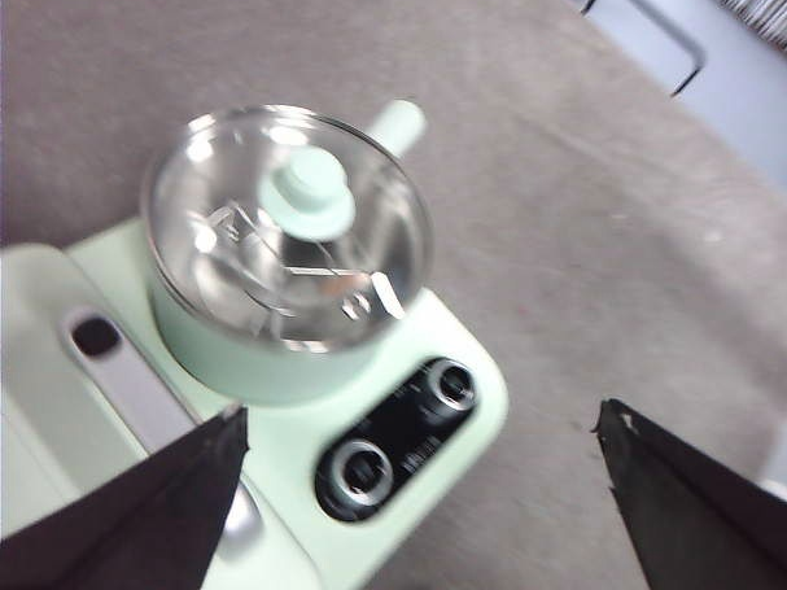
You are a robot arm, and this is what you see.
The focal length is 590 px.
Prompt: The steamer at pixel (222,342) is to the right of the end effector, true?
Response: No.

Prompt: Is the steamer at pixel (222,342) still farther away than 0.4 metres along the line the tool tip is pointing?
Response: No.

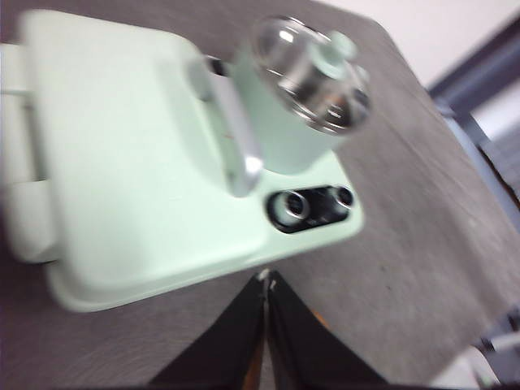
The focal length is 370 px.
Prompt: The lid at pixel (313,73) is to the right of the end effector, true?
Response: Yes.

Prompt: Is the lid at pixel (313,73) still farther away than 0.19 metres along the line the tool tip is pointing?
Response: Yes.

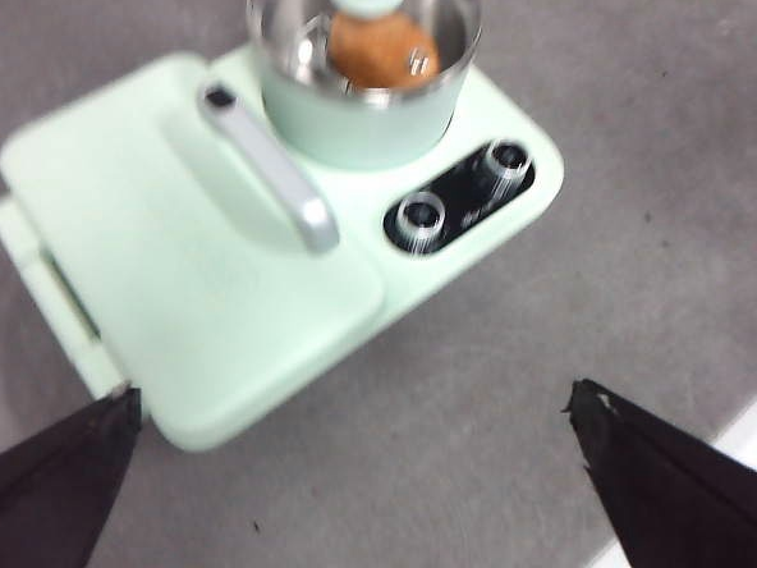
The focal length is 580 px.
Prompt: The potato at pixel (380,50) is to the right of the end effector, true?
Response: Yes.

Prompt: Is the steamer at pixel (354,133) still farther away than 0.7 metres along the line the tool tip is pointing?
Response: No.

